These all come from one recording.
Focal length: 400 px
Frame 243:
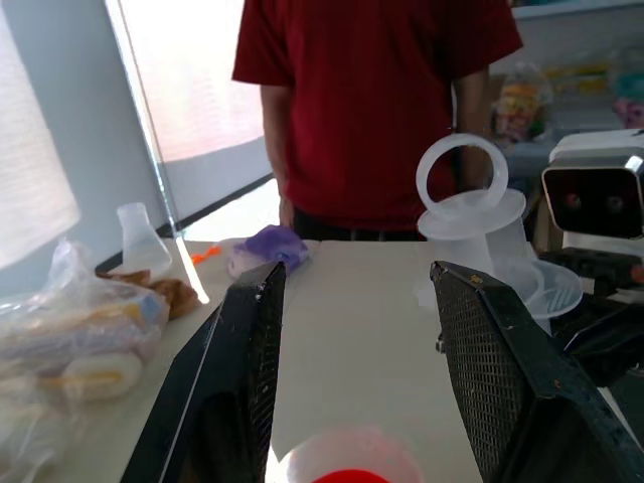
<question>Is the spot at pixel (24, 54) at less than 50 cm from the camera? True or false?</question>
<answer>false</answer>
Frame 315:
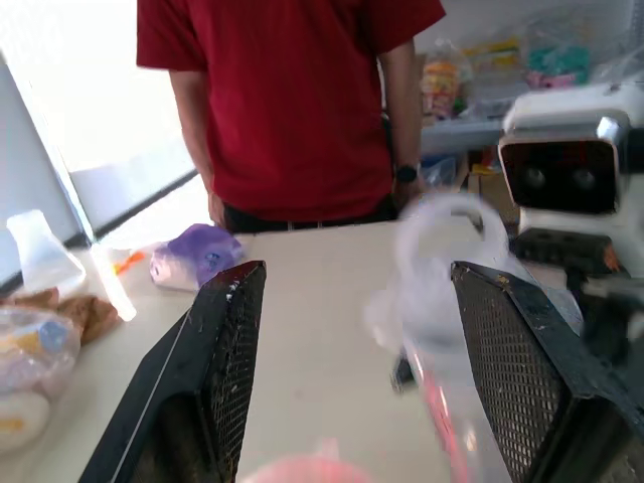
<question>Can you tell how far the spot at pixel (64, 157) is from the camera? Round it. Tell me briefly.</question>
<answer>Depth: 100 cm.</answer>
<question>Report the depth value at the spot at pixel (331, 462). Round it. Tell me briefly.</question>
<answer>Looks like 22 cm.</answer>
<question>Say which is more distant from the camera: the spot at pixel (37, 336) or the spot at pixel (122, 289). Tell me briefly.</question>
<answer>My answer is the spot at pixel (122, 289).</answer>
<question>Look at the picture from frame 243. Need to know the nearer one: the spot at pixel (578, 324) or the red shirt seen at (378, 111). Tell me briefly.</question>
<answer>I'd say the spot at pixel (578, 324).</answer>
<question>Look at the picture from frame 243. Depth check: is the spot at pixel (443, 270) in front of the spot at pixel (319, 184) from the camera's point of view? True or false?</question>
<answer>true</answer>
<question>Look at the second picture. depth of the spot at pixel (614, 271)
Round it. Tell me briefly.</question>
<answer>The spot at pixel (614, 271) sits about 16 cm away.</answer>
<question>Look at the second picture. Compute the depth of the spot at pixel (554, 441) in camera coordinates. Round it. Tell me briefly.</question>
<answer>Somewhere near 6 cm.</answer>
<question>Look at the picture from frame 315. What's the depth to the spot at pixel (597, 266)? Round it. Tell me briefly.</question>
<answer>The camera is 15 cm from the spot at pixel (597, 266).</answer>
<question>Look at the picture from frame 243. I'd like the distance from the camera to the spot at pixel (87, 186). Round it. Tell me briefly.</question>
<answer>About 92 cm from the camera.</answer>
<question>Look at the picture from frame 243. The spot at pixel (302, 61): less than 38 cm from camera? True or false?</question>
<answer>false</answer>
